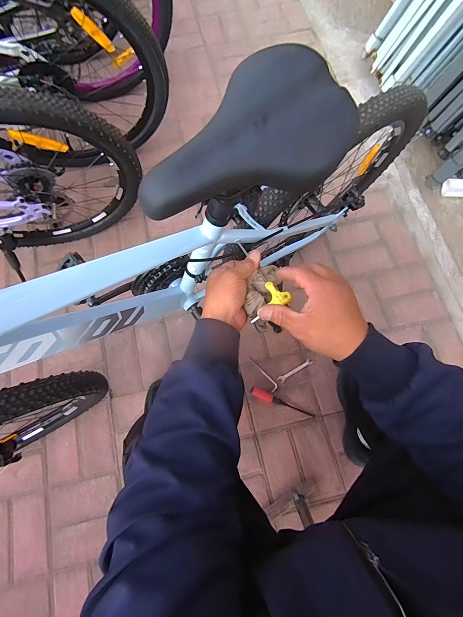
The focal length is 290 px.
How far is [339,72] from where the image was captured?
114.3 cm

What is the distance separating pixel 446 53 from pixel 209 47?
0.866 meters

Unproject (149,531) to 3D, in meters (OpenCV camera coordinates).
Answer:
(-0.071, 0.194, 0.251)

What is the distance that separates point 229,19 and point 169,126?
608mm

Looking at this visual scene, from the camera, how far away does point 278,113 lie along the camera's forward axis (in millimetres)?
287

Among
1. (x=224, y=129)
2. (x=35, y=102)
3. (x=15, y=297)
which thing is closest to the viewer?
(x=224, y=129)

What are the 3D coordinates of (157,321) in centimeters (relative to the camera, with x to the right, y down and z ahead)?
(-23.9, 4.2, 92.9)

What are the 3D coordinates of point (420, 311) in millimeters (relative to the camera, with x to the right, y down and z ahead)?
(601, 11, 918)

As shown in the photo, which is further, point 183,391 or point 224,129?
point 183,391

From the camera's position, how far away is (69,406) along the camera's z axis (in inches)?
30.41

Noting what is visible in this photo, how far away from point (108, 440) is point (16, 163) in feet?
2.507

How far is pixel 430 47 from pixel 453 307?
32.49 inches

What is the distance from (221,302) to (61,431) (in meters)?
0.754

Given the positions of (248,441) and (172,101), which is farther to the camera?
(172,101)

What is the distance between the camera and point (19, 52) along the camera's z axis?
0.700 m

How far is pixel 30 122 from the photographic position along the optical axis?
538mm

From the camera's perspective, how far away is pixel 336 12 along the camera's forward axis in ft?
4.013

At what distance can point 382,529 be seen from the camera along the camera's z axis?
0.272 meters

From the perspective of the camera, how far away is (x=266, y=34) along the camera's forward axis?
1200 mm

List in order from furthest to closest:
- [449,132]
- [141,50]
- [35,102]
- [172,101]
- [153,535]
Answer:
[172,101], [449,132], [141,50], [35,102], [153,535]

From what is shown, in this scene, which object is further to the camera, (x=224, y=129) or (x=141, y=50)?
(x=141, y=50)

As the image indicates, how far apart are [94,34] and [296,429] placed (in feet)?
3.609

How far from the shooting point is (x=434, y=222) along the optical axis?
100.6 centimetres
